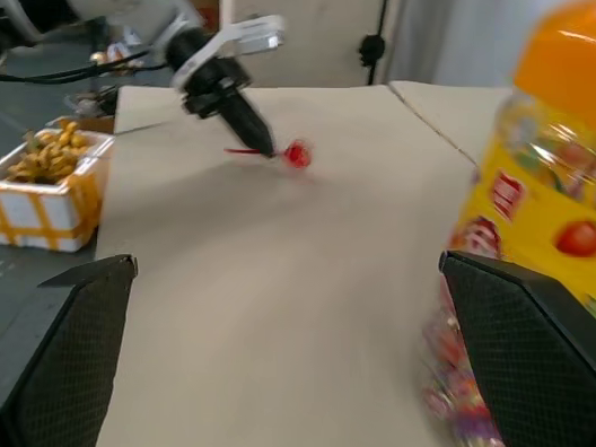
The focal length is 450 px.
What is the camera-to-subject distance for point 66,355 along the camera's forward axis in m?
0.063

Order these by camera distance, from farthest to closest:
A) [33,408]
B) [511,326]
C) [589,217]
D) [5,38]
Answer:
[5,38], [589,217], [511,326], [33,408]

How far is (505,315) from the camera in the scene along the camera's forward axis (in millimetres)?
79

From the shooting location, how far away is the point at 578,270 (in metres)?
0.156

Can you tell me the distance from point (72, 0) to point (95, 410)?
0.352 meters

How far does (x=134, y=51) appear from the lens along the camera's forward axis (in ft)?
1.347

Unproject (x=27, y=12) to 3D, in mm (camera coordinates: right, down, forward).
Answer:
(-200, -156, 319)

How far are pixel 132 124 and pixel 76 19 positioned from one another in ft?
0.630

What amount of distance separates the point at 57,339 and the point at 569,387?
7.4 centimetres

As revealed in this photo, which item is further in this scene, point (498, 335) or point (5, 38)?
point (5, 38)

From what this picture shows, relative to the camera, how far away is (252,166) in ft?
1.527

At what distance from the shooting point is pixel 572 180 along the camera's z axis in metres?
0.155

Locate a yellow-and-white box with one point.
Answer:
(41,187)

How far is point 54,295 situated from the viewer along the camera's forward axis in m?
0.070

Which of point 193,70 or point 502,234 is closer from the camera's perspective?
point 502,234

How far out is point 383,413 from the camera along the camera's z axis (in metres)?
0.242

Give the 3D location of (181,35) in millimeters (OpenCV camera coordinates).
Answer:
(-104, -166, 392)
